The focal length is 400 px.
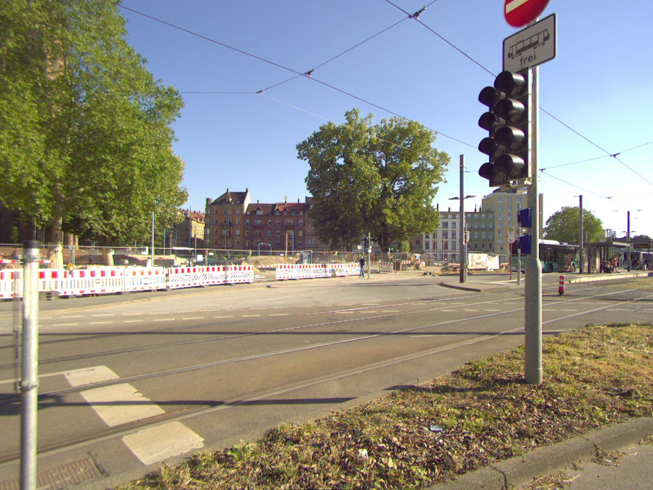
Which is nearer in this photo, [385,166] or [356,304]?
[356,304]

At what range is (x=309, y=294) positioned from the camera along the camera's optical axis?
599 inches

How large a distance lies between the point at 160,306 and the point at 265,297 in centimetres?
356

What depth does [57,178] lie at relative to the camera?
28968mm

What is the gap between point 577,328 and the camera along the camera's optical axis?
7390 millimetres

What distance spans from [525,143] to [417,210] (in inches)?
2093

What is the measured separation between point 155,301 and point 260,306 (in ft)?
13.9

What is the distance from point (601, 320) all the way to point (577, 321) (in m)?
0.57

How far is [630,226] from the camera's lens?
49601 mm

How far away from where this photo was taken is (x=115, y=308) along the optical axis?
11.4 metres

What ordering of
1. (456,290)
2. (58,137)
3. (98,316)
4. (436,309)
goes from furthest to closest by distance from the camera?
1. (58,137)
2. (456,290)
3. (436,309)
4. (98,316)

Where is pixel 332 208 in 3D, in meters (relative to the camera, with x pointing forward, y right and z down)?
(56.12, 0.80, -4.88)

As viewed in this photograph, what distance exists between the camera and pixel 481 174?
4516 mm

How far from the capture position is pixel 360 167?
161ft

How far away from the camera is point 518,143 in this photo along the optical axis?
162 inches

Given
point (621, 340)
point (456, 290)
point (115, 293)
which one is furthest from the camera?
point (456, 290)

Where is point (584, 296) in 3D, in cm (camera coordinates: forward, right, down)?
(1540, 977, 187)

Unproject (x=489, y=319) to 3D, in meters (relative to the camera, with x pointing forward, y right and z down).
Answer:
(9.53, 3.84, 1.68)

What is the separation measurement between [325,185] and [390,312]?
4576cm

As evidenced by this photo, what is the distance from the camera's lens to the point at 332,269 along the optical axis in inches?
1289

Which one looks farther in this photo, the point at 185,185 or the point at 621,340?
the point at 185,185

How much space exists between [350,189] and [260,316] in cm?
4197
